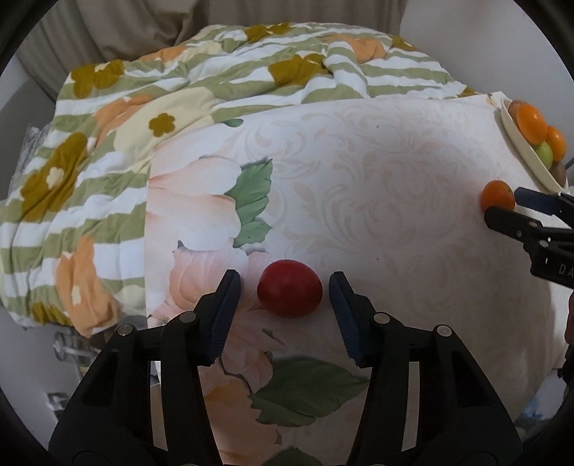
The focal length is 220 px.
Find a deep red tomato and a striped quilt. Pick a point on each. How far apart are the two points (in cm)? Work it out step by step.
Deep red tomato: pixel (290, 290), depth ≈ 10.2 cm
Striped quilt: pixel (258, 67), depth ≈ 50.7 cm
Difference across the image ≈ 46.4 cm
Depth difference = 50.7 − 10.2 = 40.5 cm
Distance = √(difference across the image² + depth difference²) = √(46.4² + 40.5²) = 61.6 cm
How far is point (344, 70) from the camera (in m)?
0.419
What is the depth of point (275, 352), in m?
0.109
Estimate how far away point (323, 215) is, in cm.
14.4
